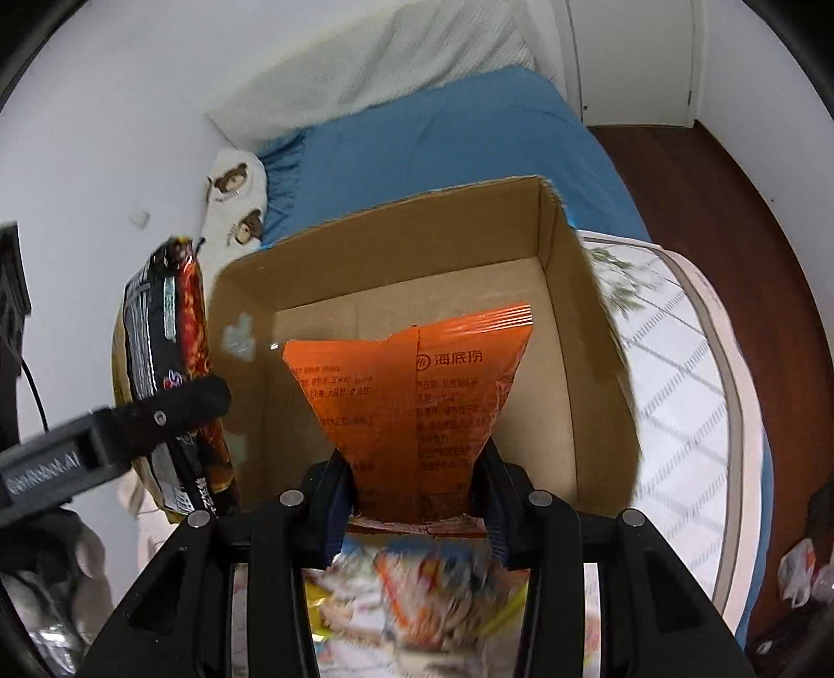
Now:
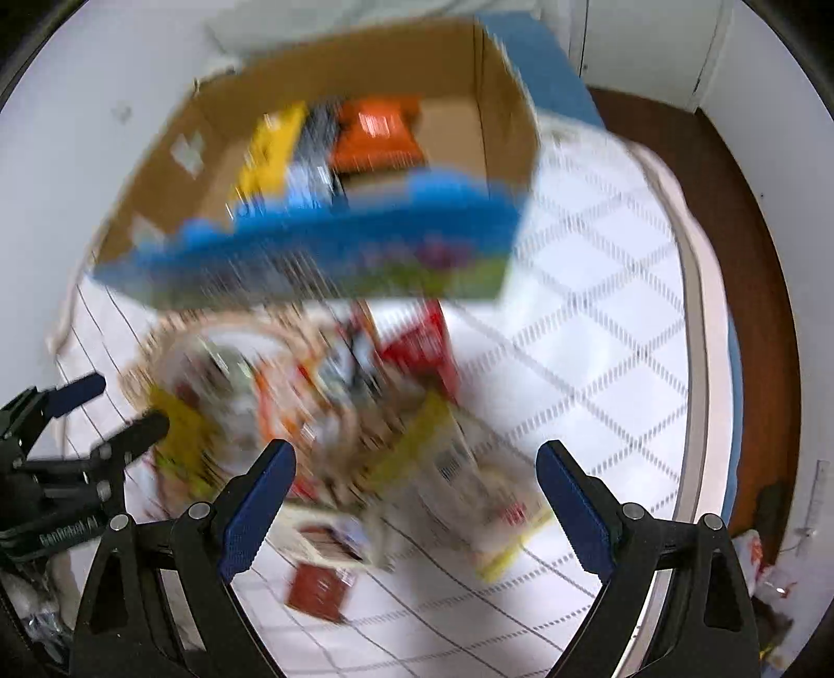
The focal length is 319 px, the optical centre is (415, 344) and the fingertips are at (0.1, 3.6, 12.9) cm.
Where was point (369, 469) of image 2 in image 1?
[480, 624]
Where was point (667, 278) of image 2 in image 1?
[718, 446]
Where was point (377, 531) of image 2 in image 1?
[486, 666]
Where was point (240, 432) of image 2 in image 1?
[359, 600]
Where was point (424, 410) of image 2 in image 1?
[524, 585]
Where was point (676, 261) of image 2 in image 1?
[725, 418]
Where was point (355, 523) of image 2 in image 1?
[473, 661]
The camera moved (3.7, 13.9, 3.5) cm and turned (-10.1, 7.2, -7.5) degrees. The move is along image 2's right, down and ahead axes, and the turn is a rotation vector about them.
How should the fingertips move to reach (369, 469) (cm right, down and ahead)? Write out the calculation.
Match in image 1: (480, 624)
Lens distortion: too large to triangulate
Estimated depth ≈ 22.8 cm
Right of the camera ≈ -3.5 cm
Down from the camera ≈ 9.5 cm
Offset = (right, down, depth) − fingertips = (-3.5, 9.5, 22.8) − (0.1, 3.6, 12.9) = (-3.6, 5.9, 9.9) cm
If I closed now, would that point be between the fingertips? no
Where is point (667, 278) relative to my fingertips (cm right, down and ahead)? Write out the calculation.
Match in image 1: (718, 446)
Lens distortion: too large to triangulate
Estimated depth ≈ 19.3 cm
Right of the camera ≈ 20.3 cm
Down from the camera ≈ -5.3 cm
Offset = (right, down, depth) − fingertips = (20.3, -5.3, 19.3) − (0.1, 3.6, 12.9) = (20.2, -8.9, 6.4) cm
If I closed now, would that point be between the fingertips? no
